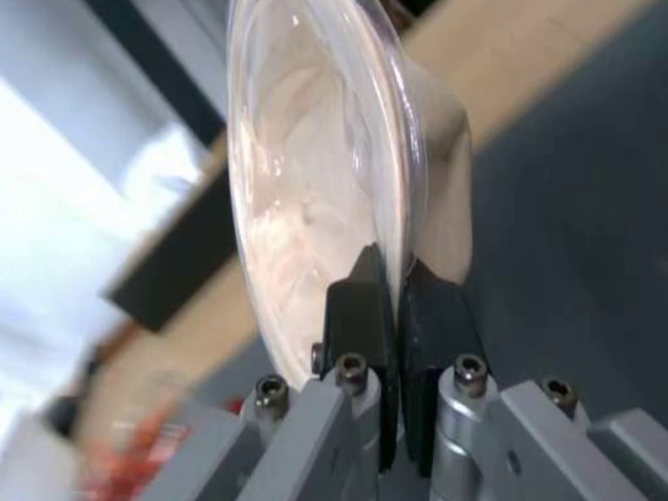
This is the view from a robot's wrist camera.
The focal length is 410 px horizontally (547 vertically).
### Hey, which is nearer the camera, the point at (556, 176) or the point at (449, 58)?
point at (556, 176)

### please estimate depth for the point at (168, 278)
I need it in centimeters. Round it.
53

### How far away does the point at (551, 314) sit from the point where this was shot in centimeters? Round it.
18

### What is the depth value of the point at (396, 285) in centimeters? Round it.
12

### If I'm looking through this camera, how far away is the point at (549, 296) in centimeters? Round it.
19

